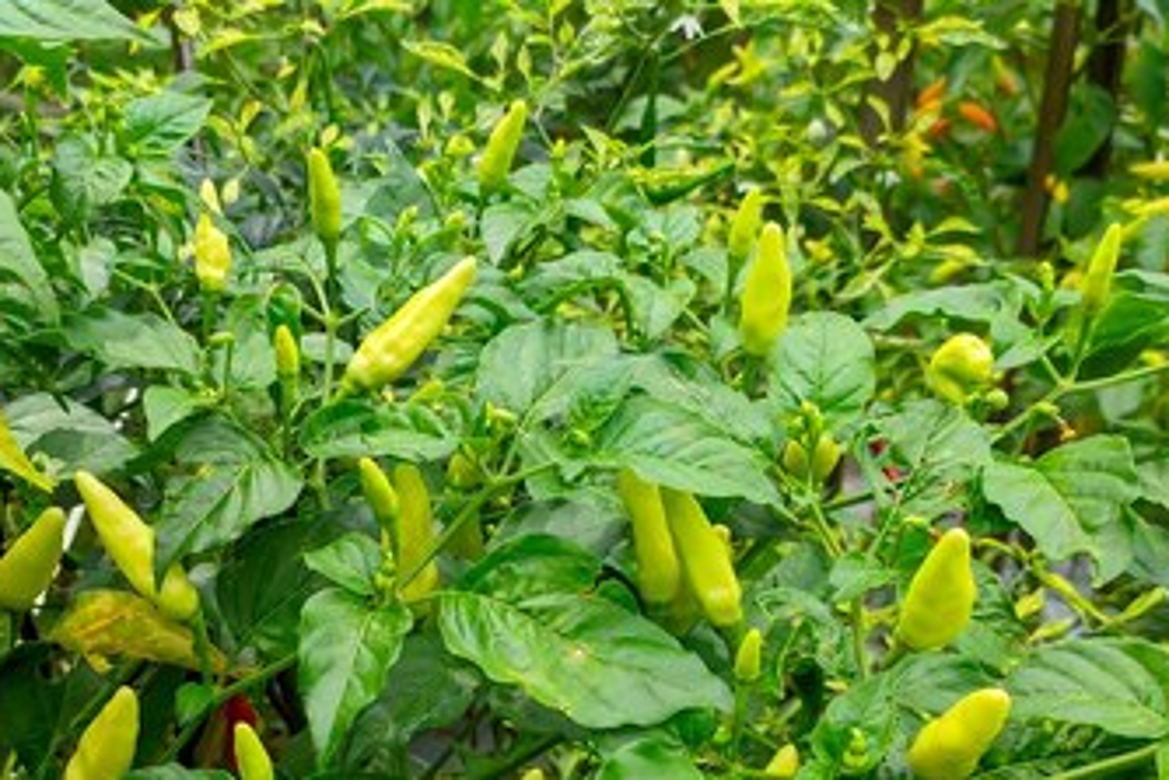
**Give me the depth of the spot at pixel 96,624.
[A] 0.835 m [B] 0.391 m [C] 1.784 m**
[A]

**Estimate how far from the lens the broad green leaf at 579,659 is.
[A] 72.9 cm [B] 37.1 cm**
[A]

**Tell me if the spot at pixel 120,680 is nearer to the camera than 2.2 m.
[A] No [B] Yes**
[B]

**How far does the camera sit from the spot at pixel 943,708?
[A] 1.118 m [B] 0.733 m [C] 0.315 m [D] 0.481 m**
[B]

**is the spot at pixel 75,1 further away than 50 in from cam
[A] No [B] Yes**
[A]

